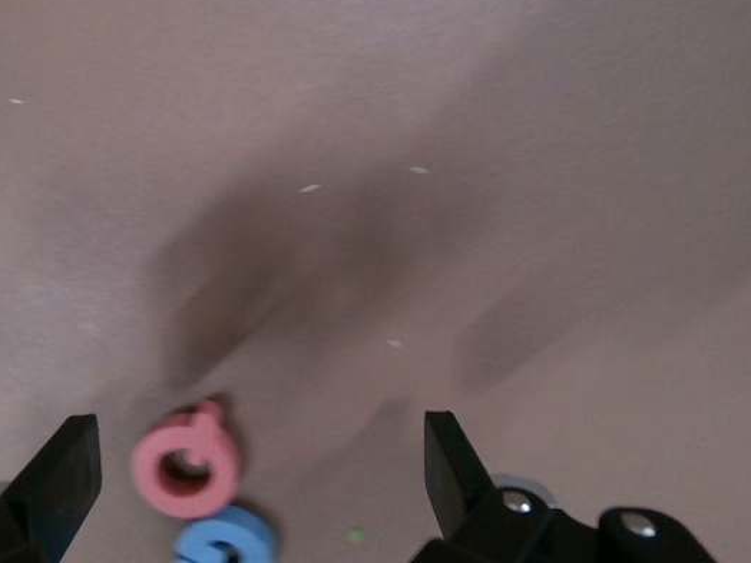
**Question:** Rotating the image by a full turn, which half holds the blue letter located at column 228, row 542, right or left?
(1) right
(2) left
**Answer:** (2) left

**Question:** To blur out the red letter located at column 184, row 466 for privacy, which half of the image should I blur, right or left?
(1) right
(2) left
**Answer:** (2) left

